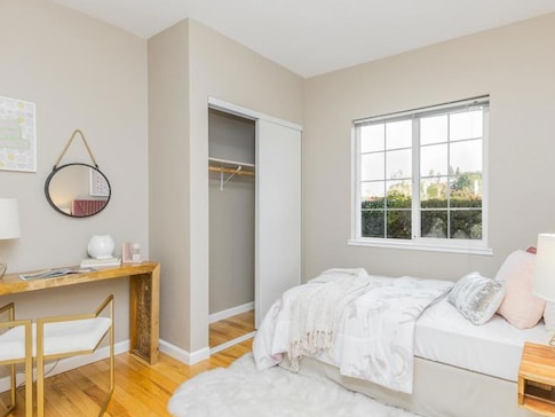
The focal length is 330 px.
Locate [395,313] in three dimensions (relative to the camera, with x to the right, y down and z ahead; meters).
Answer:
(0.76, 0.67, 2.05)

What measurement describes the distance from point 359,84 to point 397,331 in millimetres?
2556

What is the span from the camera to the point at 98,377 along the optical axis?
2545mm

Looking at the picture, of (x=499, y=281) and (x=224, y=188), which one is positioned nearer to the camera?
(x=499, y=281)

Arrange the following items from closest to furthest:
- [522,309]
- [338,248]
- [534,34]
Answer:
1. [522,309]
2. [534,34]
3. [338,248]

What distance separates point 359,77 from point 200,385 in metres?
3.17

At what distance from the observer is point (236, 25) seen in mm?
2888

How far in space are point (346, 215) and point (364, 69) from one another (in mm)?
1544

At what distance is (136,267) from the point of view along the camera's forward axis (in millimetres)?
2653

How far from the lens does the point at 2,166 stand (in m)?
2.43

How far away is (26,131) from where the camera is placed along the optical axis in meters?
2.53

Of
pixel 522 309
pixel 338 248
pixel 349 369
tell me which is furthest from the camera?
pixel 338 248

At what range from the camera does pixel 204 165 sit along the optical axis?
285 centimetres

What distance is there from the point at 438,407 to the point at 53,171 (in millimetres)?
3065

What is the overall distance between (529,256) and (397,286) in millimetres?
971

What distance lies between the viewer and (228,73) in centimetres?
306

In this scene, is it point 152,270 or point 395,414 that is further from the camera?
point 152,270

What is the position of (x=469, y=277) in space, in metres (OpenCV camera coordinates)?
(1.35, 0.49, 2.21)

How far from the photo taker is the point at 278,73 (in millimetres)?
3584

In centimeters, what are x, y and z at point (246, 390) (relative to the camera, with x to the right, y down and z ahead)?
(-20, 122, 224)

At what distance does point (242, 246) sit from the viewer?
13.3 feet

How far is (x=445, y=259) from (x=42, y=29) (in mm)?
3685

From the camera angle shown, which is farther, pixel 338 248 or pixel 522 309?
pixel 338 248
